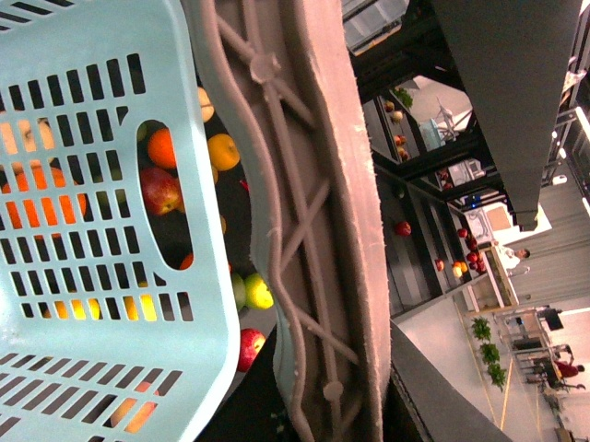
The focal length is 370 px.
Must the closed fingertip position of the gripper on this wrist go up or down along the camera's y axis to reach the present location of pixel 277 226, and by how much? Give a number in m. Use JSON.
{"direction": "up", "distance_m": 0.021}

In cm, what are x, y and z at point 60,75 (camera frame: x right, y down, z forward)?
(-15.8, -10.0, 24.5)

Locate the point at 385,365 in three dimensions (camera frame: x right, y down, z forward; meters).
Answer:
(0.017, 0.026, 0.069)

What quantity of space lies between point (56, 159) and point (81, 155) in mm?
27

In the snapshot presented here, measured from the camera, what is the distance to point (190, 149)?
0.784 feet

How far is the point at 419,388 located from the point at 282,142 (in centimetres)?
5.1

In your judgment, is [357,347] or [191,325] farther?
[191,325]

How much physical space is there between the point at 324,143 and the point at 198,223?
0.194 meters

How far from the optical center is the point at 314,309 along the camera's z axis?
0.068 m

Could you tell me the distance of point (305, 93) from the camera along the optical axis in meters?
0.066

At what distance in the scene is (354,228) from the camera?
6.7 centimetres

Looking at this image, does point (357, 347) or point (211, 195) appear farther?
point (211, 195)

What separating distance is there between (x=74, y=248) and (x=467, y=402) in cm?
28.8

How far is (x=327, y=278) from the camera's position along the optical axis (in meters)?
0.068

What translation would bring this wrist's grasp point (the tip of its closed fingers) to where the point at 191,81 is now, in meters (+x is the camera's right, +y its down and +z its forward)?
(-0.075, -0.113, 0.132)

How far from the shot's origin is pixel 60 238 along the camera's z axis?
0.273 metres

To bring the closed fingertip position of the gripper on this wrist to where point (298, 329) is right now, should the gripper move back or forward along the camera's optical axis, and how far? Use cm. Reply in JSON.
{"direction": "back", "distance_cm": 3.6}

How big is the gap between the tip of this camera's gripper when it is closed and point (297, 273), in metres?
0.037

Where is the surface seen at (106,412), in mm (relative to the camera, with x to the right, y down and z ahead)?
(-115, 114, 222)

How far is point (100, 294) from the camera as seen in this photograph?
0.277 m

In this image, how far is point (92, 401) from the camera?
0.232 metres

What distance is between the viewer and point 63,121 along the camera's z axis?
25.5 cm

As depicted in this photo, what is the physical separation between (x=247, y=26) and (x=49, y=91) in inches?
9.86

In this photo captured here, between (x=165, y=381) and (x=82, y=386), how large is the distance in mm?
55

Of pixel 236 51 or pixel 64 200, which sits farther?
pixel 64 200
